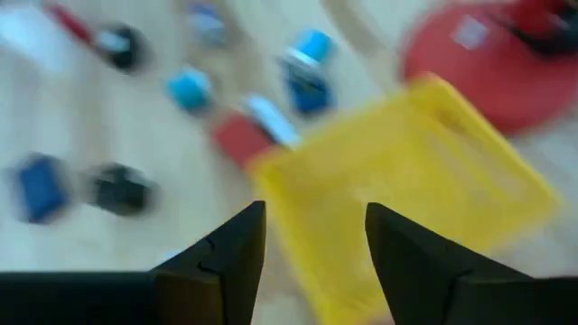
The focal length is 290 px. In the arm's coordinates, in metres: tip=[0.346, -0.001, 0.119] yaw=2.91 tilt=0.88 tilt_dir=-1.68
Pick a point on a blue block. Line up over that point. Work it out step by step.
Blue block: at (45, 199)
Going straight down, the gripper lands at: (328, 270)
Error right in the picture ≈ -0.246 m
Error up in the picture ≈ 0.061 m
Picture right, in the arm's axes = (cos(yaw), sin(yaw)) = (cos(2.91), sin(2.91)) = (-0.973, 0.230)
Picture up, in the arm's axes = (-sin(yaw), cos(yaw)) = (-0.230, -0.973)
Move = error right × picture right + error up × picture up = -0.246 × (-0.973, 0.230) + 0.061 × (-0.230, -0.973) = (0.225, -0.116) m
Goal = tip + move = (0.346, -0.001) + (0.225, -0.116) = (0.571, -0.117) m
Length of the move = √(0.225² + (-0.116)²) = 0.253 m
Lined up before moving (within 0.02 m)? 0.253 ≥ 0.02, so no
